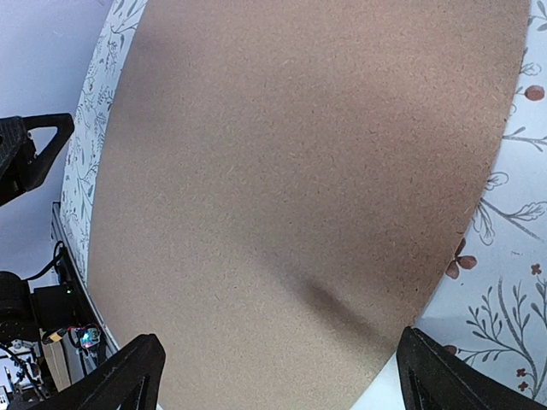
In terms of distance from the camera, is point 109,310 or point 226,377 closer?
point 226,377

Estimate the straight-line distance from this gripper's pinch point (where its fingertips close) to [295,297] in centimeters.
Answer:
3.3

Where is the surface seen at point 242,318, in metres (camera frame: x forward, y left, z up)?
(0.143, 0.017, -0.059)

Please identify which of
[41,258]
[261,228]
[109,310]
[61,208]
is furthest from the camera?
[41,258]

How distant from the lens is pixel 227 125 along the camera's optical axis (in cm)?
14.8

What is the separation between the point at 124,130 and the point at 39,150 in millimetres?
270

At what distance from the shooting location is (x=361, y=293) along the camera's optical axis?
10.5 cm

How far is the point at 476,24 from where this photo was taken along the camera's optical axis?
75 millimetres

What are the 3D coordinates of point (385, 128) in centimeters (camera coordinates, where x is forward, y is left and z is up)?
(10.0, -4.0, 2.8)

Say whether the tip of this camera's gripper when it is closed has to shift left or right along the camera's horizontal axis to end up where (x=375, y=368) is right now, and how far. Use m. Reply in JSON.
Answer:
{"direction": "right", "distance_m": 0.039}

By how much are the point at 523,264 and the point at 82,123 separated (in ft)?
1.463

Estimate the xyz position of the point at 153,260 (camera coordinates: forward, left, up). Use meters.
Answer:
(0.196, 0.088, -0.041)

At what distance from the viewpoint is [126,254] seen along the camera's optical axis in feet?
0.742

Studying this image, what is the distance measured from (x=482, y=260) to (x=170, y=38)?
0.777 feet

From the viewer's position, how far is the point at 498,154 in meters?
0.075

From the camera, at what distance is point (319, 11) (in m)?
0.115

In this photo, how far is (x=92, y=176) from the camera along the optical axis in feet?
0.937

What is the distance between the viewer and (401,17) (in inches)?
3.63

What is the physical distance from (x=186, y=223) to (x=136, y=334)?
0.451 feet

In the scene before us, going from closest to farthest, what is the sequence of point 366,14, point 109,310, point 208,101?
point 366,14, point 208,101, point 109,310

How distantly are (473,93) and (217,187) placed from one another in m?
0.127

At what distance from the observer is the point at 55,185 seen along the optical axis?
0.438 metres

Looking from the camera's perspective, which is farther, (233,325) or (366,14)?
(233,325)

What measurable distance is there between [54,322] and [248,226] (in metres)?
0.340

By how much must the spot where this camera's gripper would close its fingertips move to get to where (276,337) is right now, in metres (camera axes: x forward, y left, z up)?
(0.036, 0.001, -0.012)

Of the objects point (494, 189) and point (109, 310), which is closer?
point (494, 189)

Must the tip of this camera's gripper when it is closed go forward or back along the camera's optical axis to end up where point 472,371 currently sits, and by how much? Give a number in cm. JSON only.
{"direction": "back", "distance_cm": 3.5}
